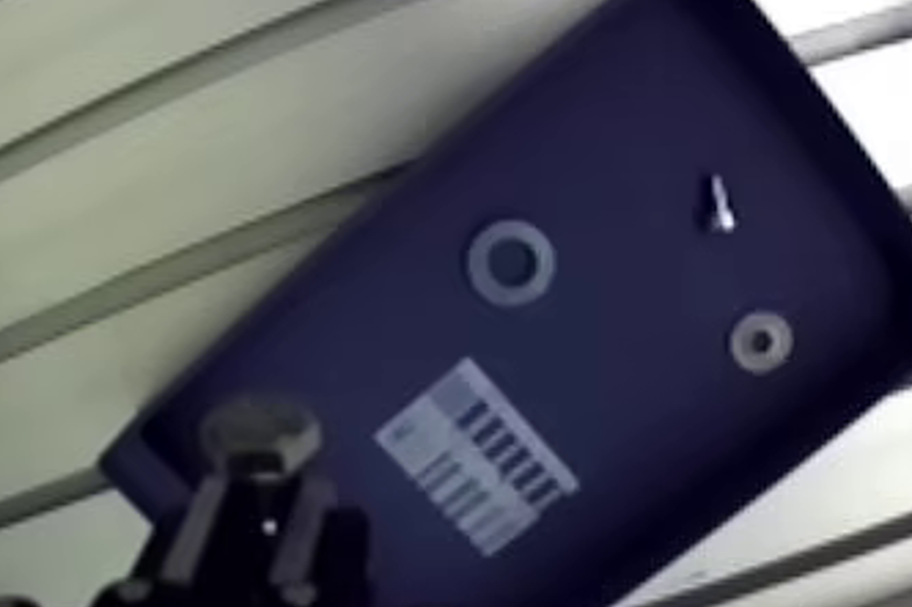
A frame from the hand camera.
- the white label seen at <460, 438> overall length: 2 in
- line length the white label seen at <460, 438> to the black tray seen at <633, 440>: 2 in
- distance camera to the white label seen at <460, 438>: 12 in
